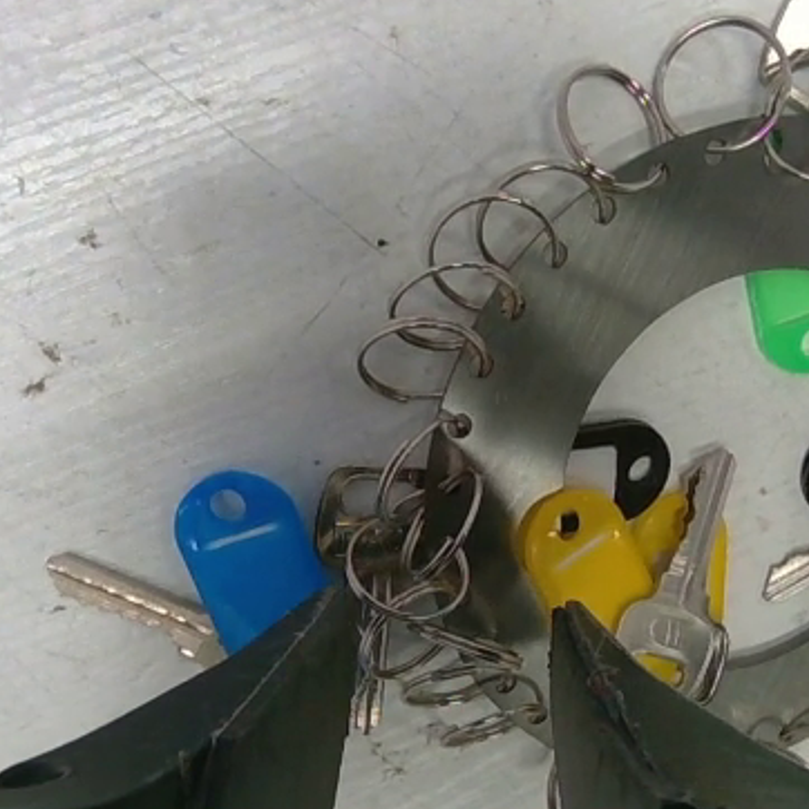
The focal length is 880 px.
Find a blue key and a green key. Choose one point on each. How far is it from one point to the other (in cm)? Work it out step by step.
Blue key: pixel (242, 537), depth ≈ 15.2 cm
Green key: pixel (807, 313), depth ≈ 17.4 cm
Gap across the image ≈ 11.5 cm
Depth gap = 17.4 − 15.2 = 2.2 cm
Distance = √(gap across the image² + depth gap²) = √(11.5² + 2.2²) = 11.7 cm
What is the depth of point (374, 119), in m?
0.145
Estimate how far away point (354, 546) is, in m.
0.163
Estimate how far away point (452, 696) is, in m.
0.182
